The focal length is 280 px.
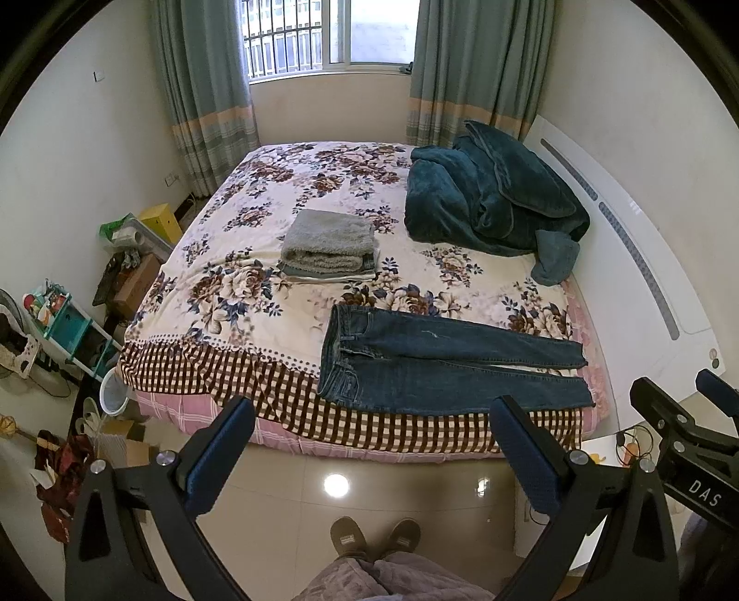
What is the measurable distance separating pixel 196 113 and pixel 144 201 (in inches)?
29.23

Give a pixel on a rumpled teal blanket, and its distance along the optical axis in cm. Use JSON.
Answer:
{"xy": [490, 199], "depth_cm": 88.2}

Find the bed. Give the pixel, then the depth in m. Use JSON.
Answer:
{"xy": [296, 194], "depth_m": 1.171}

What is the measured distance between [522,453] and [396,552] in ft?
2.995

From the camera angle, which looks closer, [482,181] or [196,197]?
[482,181]

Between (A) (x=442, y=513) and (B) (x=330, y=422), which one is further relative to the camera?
(A) (x=442, y=513)

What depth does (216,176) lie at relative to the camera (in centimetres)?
180.8

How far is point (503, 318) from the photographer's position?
32.22 inches

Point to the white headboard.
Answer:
(647, 259)

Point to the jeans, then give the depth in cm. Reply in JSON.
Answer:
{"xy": [439, 365], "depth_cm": 69.6}

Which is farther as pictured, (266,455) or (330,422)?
(266,455)

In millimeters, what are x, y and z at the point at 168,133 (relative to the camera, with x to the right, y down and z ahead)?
(-1573, -1385, 1417)

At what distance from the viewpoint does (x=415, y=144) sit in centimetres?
159.8

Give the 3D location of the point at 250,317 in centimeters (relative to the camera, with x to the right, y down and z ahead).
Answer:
(-35.5, 1.8, 77.7)

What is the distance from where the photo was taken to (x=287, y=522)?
0.768 metres

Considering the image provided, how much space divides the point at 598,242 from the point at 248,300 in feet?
4.376

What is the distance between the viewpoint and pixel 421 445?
0.593m

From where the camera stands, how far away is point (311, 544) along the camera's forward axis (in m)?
0.722

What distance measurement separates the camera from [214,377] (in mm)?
649

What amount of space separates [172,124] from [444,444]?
2.545 metres

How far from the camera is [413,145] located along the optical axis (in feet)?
5.293
